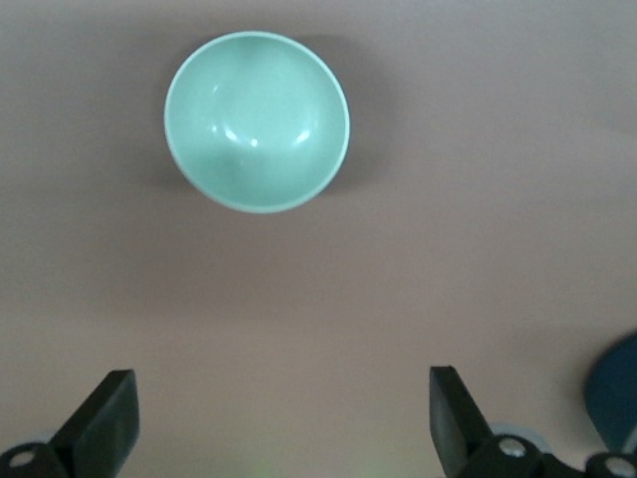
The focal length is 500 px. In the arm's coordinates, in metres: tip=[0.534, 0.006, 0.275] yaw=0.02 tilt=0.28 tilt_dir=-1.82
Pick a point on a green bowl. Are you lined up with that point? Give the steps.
Green bowl: pixel (256, 111)
Where the gripper would land: (324, 153)
Gap right in the image ~ -0.055 m
Gap up in the image ~ 0.028 m
Image right, in the arm's axes = (cos(yaw), sin(yaw)) = (cos(0.02), sin(0.02)) = (1.000, 0.020)
Image up, in the arm's axes = (-sin(yaw), cos(yaw)) = (-0.020, 1.000)
Move = gap right * image right + gap up * image up = -0.055 * (1.000, 0.020) + 0.028 * (-0.020, 1.000) = (-0.056, 0.027) m
Goal = tip + move = (0.534, 0.006) + (-0.056, 0.027) = (0.478, 0.033) m
Length of the move = sqrt((-0.056)**2 + 0.027**2) = 0.062 m
Lined up (within 0.02 m)? 0.062 >= 0.02, so no
